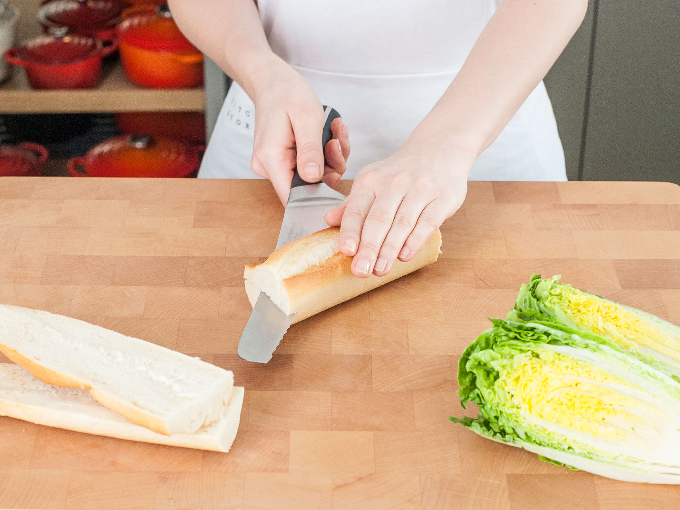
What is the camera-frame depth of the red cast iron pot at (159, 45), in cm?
231.1
